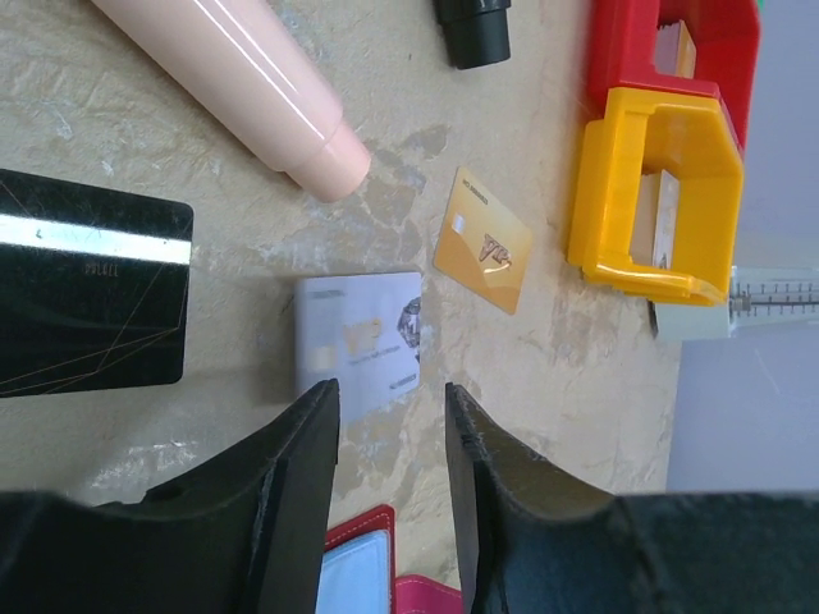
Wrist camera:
Determine the axial distance between the fingertips and the black card located at (95, 259).

1.7 cm

Distance from the jaw tips to the gold card located at (484, 243) along the approach axis?
1: 6.3 cm
2: 12.5 cm
3: 3.1 cm
4: 1.6 cm

2

Estimate the straight-line distance from the gripper tips to the red cover located at (379, 518).
1: 9.7 cm
2: 21.0 cm

1

On which side, left or right, of the fingers is the gold card located at (484, 243)?
1: right
2: left

1

How far left or right should I steer the arm to line up with the black card located at (95, 259)?
1: right by 7.6 cm
2: left by 7.6 cm

2

